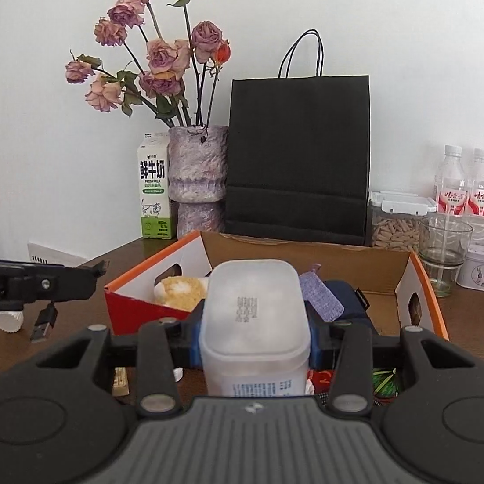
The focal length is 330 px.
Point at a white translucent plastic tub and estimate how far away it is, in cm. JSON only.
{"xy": [255, 336], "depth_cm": 9.8}
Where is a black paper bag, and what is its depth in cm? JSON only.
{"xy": [299, 134], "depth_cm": 52.8}
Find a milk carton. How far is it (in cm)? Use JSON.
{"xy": [158, 223], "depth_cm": 69.5}
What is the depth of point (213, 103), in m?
0.680
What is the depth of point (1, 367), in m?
0.255
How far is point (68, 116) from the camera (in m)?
0.861
